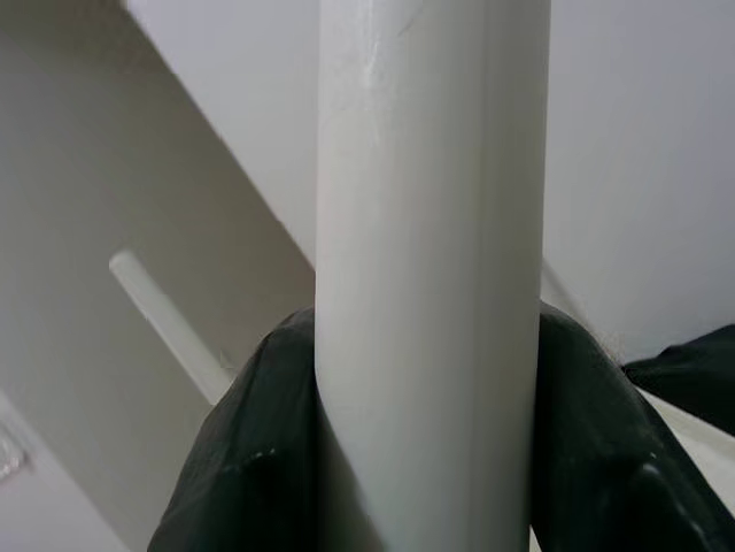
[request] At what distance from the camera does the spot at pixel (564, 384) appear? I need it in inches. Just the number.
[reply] 2.4
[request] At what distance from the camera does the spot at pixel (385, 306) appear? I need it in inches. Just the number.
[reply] 2.4
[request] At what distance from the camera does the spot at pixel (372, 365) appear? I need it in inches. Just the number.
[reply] 2.4
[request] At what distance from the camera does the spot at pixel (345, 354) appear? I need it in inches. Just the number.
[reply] 2.5
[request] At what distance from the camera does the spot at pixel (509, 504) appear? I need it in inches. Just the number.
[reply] 2.5
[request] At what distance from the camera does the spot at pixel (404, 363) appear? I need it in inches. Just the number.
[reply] 2.4
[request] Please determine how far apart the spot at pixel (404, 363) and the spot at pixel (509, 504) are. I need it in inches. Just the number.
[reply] 1.0
